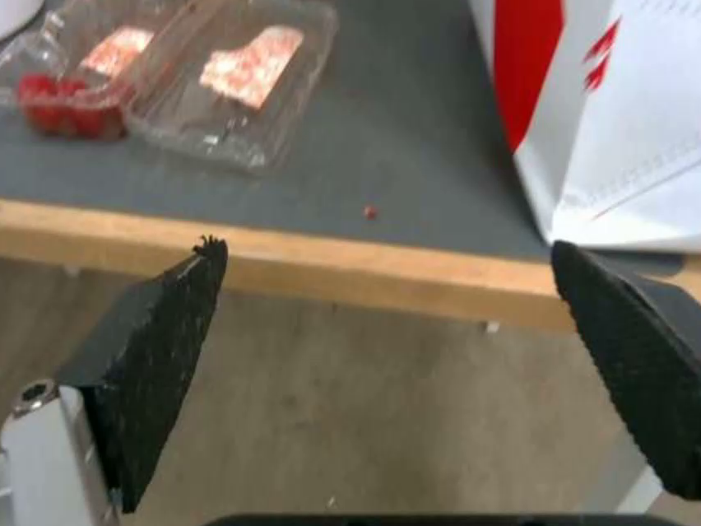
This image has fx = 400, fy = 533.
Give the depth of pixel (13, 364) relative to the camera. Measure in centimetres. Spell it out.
One hundred ten centimetres

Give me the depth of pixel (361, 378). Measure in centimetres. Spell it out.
One hundred six centimetres

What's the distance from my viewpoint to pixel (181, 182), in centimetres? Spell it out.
Twenty-six centimetres

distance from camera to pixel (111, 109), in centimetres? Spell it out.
Twenty-eight centimetres

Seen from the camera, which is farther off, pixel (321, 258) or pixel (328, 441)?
Pixel (328, 441)

